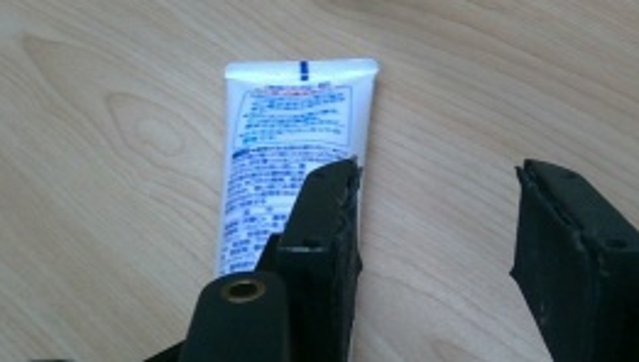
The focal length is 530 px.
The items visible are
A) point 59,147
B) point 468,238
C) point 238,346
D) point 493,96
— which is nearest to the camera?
point 238,346

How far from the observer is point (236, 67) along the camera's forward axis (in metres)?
0.221

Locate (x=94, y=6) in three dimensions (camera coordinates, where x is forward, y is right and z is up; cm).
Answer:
(26.0, -10.3, 8.1)

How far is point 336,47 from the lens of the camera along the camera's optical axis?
0.749 feet

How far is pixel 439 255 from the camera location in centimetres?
18.2

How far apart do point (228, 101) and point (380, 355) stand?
112 millimetres

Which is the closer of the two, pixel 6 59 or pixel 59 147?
pixel 59 147

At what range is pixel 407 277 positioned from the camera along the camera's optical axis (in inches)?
7.12

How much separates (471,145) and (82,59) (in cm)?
17.2

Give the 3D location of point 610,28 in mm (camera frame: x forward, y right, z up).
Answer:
(212, 125, 66)

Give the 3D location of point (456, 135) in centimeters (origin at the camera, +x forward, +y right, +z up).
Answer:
(20.1, 5.4, 1.8)

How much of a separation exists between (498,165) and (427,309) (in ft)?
0.199

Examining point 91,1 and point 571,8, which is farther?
point 91,1

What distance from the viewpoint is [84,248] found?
0.205 metres

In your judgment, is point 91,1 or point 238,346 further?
point 91,1

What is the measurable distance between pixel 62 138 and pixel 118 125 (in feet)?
0.075

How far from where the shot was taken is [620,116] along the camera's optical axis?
7.63 inches

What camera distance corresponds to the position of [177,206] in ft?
0.679

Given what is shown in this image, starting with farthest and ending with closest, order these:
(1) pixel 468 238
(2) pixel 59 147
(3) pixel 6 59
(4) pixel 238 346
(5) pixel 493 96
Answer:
1. (3) pixel 6 59
2. (2) pixel 59 147
3. (5) pixel 493 96
4. (1) pixel 468 238
5. (4) pixel 238 346

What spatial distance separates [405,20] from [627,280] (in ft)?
0.596

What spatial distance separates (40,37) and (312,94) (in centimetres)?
13.5

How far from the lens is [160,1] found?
255mm

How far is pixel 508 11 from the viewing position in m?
0.224
